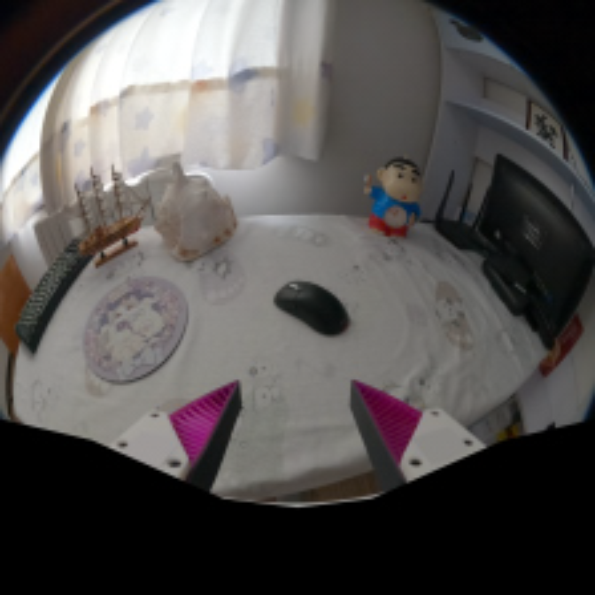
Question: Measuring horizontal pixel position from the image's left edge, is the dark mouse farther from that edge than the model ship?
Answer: Yes.

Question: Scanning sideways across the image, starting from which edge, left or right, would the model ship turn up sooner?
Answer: Left.

